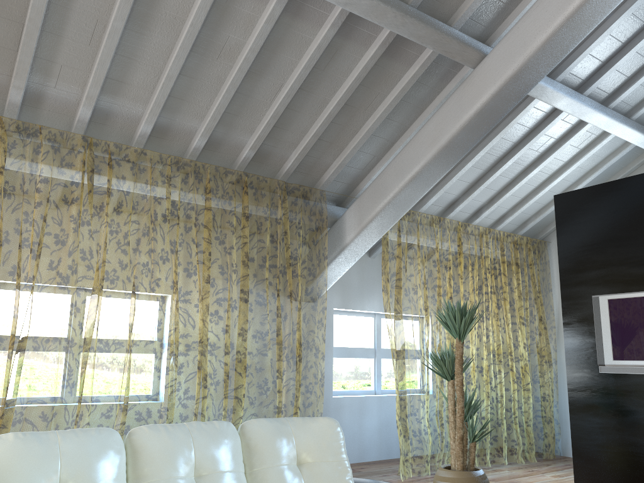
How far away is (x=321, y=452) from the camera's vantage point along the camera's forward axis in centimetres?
243

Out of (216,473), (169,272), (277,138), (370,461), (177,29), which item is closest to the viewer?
(216,473)

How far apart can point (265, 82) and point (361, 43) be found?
0.75 m

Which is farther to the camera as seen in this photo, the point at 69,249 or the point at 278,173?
the point at 69,249

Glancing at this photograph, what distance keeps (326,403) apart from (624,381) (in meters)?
2.77

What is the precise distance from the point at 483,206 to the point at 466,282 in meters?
6.78

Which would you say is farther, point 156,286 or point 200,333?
point 200,333

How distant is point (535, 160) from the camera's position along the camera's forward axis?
5.76m

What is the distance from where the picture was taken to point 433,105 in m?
4.68

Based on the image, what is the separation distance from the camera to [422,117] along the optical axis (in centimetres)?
476

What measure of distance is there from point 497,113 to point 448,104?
14.8 inches

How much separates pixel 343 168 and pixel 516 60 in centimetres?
182

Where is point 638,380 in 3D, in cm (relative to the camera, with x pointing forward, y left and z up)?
(440, -250, -110)

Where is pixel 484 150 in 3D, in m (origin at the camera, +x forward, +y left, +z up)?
(5.32, -1.55, 0.87)

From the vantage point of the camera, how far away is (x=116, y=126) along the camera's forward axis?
4093mm

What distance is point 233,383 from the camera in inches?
363

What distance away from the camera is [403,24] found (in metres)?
3.66

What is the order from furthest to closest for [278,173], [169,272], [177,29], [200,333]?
[200,333] > [169,272] > [278,173] > [177,29]

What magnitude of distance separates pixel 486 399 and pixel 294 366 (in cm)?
891

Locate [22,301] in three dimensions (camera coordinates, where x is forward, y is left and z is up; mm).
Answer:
(8708, 4679, -938)

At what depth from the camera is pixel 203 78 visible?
3.94m

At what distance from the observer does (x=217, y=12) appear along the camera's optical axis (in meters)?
3.55

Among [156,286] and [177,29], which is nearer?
[177,29]
